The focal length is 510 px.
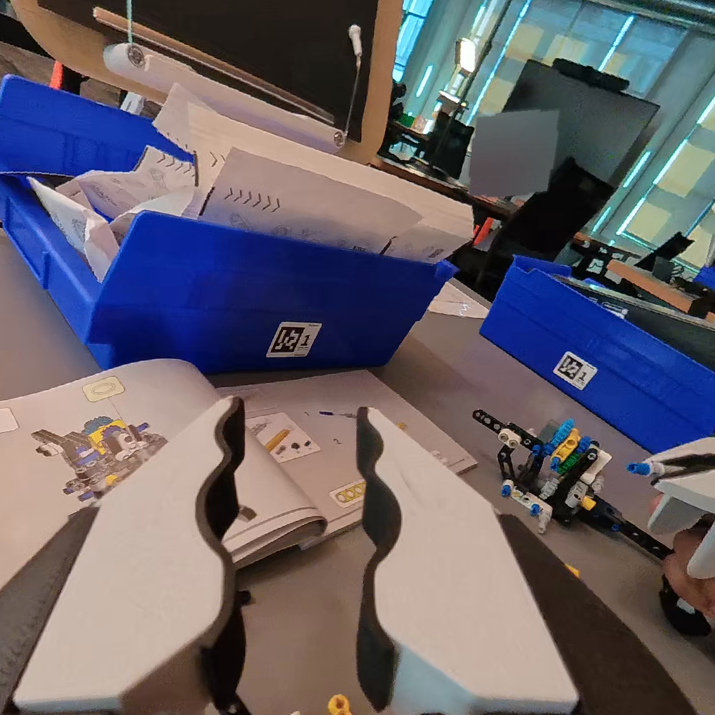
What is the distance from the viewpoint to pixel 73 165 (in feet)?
1.312

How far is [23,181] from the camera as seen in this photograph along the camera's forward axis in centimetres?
35.2

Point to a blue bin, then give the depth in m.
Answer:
[229,296], 0.307 m

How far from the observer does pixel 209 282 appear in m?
0.290

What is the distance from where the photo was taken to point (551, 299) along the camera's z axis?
650 millimetres

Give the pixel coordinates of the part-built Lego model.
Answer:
(553, 473)

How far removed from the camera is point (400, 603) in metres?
0.071

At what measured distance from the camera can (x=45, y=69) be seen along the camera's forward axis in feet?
15.682

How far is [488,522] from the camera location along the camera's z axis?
0.294ft

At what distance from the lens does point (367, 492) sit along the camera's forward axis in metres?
0.105

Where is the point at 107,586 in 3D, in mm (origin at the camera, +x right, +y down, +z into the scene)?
(-38, 35, 69)

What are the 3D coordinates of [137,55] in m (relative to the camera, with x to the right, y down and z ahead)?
(-0.157, -0.201, 0.390)
